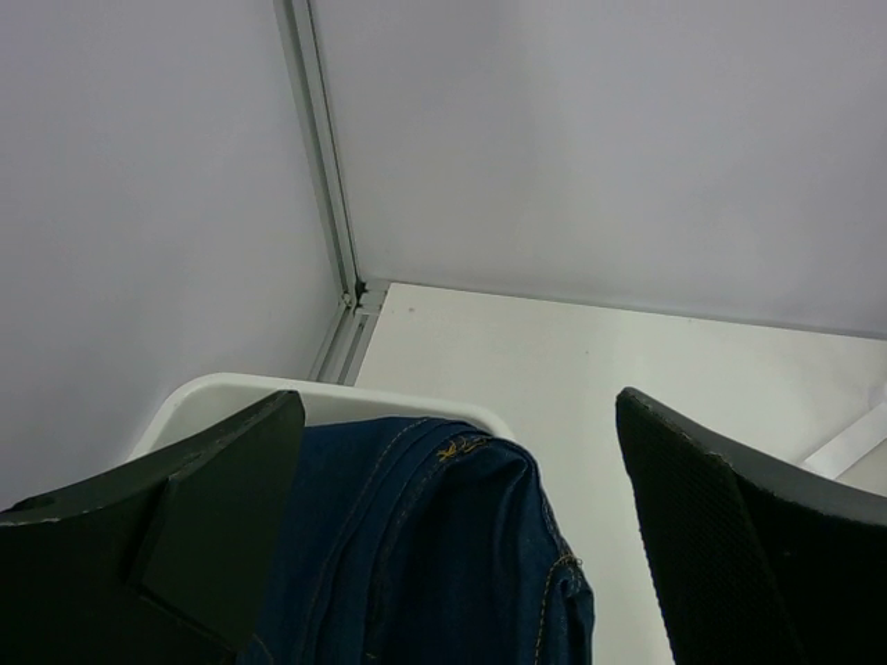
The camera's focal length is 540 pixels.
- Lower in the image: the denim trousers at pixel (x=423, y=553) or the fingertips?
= the denim trousers at pixel (x=423, y=553)
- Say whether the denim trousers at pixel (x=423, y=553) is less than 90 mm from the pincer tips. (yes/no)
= no
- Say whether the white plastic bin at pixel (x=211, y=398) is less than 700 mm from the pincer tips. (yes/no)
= yes
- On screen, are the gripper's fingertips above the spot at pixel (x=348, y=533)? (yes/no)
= yes
